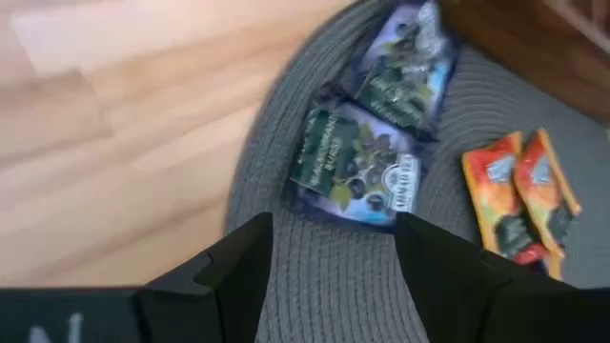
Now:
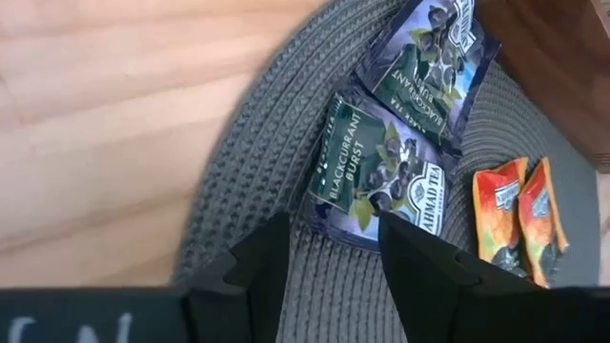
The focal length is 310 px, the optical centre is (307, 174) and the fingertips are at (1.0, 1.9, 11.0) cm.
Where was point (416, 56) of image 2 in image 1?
[388, 65]
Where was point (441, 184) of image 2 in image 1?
[413, 171]
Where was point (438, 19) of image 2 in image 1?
[402, 33]
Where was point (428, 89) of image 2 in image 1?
[403, 90]
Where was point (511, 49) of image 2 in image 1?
[485, 40]
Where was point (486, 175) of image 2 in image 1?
[477, 154]
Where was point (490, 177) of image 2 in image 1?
[481, 155]
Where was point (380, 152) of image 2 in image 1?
[355, 146]
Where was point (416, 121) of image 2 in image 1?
[396, 118]
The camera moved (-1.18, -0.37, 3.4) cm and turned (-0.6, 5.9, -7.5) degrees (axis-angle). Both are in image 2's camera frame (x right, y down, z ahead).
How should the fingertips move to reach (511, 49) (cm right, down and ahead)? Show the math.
Same point in image 1: (485, 40)
Lens distortion: small
Corrected for the turn = (485, 40) rotated by (0.6, -5.9, 7.5) degrees = (460, 65)
Shift in x = 460 − 511 = -51 px
Pixels from centre = 460 − 307 = 153 px
Depth = (focal length × move right − pixels from centre × move ahead) ÷ shift = (310 × (-1.18) − 153 × 3.4) ÷ (-51) = (-365.8 − 520.2) ÷ (-51) = -886 ÷ (-51) = 17.4 cm
Right of the camera ≈ 11.6 cm
Down from the camera ≈ -7.1 cm
From the fingertips = (right, down, depth) − fingertips = (11.6, -7.1, 17.4) − (1.0, 1.9, 11.0) = (10.6, -9.0, 6.4) cm
Would the fingertips close on that exact spot? no
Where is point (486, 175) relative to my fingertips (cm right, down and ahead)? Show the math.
Same point in image 1: (477, 154)
Lens distortion: small
Corrected for the turn = (477, 154) rotated by (0.6, -5.9, 7.5) degrees = (439, 171)
Shift in x = 439 − 486 = -47 px
Pixels from centre = 439 − 307 = 132 px
Depth = (focal length × move right − pixels from centre × move ahead) ÷ shift = (310 × (-1.18) − 132 × 3.4) ÷ (-47) = (-365.8 − 448.8) ÷ (-47) = -814.6 ÷ (-47) = 17.3 cm
Right of the camera = (x − centre x) × depth ÷ focal length = (486 − 307) × 17.3 ÷ 310 = 10.0 cm
Down from the camera = (y − centre y) × depth ÷ focal length = (175 − 174) × 17.3 ÷ 310 = 0.1 cm
From the fingertips = (right, down, depth) − fingertips = (10.0, 0.1, 17.3) − (1.0, 1.9, 11.0) = (9.0, -1.8, 6.3) cm
Would the fingertips close on that exact spot? no
